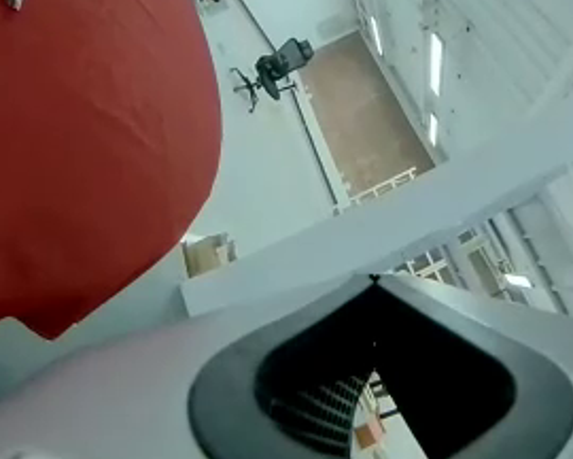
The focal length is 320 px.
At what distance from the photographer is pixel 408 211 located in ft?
3.597

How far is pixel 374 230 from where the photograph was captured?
1148 millimetres

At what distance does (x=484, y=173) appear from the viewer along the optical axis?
0.983 metres

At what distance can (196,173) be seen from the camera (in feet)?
1.851

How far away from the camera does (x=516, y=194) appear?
97.3 centimetres

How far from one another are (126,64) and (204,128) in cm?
20.9

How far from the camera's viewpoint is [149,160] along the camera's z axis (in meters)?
0.441

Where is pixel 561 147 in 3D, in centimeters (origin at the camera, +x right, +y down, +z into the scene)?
(98.4, -23.9, 86.3)

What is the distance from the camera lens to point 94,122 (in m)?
0.349

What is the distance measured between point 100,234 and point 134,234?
0.063 m

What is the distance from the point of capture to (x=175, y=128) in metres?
0.505

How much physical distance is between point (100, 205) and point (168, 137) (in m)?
0.165

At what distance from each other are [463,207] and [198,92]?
3.003ft

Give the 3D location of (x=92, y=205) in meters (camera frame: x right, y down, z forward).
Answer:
(-0.220, -0.017, 0.359)

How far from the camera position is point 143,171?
0.431m

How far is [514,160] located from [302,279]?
0.908 m

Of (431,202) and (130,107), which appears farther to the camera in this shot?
(431,202)

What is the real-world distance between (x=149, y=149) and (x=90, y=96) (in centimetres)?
11.4

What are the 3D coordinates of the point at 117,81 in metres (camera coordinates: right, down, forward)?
(-0.233, -0.179, 0.390)

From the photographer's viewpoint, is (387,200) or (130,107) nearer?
(130,107)
